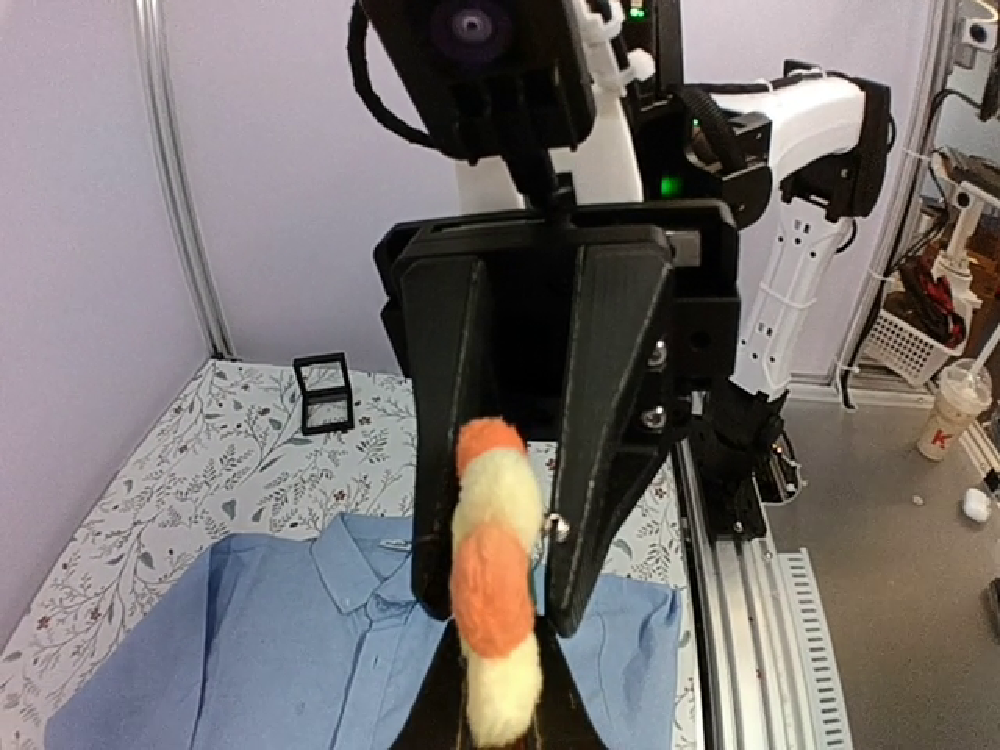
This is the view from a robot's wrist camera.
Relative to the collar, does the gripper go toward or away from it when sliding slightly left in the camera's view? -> toward
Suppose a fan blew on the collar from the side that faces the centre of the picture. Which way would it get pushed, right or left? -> left
